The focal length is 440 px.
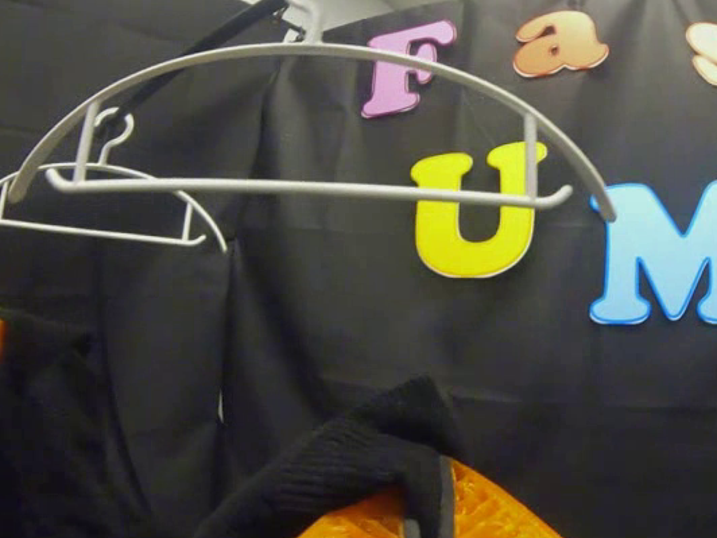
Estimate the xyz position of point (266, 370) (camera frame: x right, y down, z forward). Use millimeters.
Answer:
(-229, 273, 1005)

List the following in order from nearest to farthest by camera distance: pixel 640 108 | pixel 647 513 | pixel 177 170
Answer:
pixel 647 513 < pixel 640 108 < pixel 177 170

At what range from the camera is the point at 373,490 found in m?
0.107

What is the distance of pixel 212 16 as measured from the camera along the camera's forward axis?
110.3 centimetres

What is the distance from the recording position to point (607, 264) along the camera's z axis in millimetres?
697

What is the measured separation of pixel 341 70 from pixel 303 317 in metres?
0.790

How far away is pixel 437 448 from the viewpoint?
0.418 feet

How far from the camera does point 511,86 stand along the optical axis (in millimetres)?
860

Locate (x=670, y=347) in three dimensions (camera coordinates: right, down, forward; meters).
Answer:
(0.546, 0.159, 0.608)

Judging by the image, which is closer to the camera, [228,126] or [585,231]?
[585,231]

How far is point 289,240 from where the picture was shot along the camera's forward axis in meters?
1.068

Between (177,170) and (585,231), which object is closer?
(585,231)

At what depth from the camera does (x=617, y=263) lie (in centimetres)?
68.7

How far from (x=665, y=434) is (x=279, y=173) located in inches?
43.53

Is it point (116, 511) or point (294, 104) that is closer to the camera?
point (116, 511)

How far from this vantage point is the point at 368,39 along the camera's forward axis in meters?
1.125

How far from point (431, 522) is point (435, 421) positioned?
42mm

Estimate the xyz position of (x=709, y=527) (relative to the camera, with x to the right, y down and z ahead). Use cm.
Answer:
(64.0, 57.6, 47.1)

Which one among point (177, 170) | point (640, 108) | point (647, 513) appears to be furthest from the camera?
point (177, 170)

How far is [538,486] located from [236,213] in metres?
1.101

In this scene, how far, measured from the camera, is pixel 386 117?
1.029 m

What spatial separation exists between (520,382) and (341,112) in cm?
88.3

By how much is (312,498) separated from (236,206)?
1.185 m
